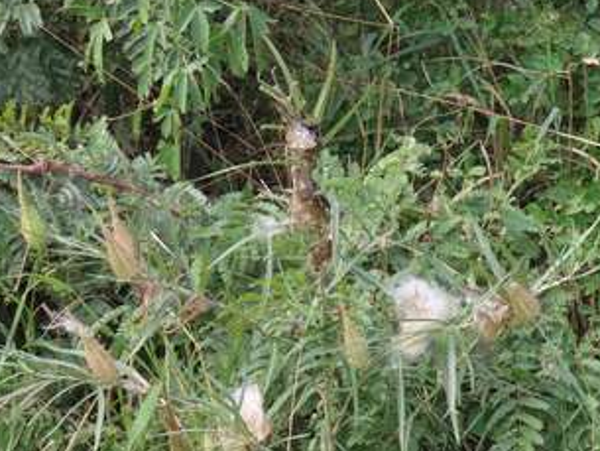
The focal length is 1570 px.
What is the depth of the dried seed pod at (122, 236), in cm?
241.2
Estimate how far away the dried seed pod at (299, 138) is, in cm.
246.5
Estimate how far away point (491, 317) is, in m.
2.432
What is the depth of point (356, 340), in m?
2.365
